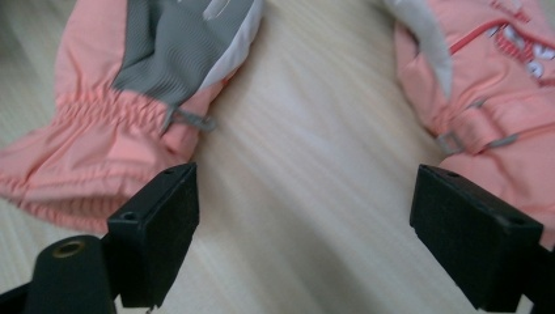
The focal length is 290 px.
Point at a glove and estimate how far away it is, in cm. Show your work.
Position in the image: (153, 54)
Edges: (57, 61), (198, 133)
Span in pixels = √((198 - 57)² + (133 - 61)²) = 158 px
True span ≈ 8.9 cm
Distance from the camera = focal length · true span / span in pixels = 290 · 8.9 / 158 = 16.3 cm
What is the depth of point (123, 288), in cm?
6.6
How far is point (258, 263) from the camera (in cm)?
15.2
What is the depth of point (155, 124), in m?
0.148
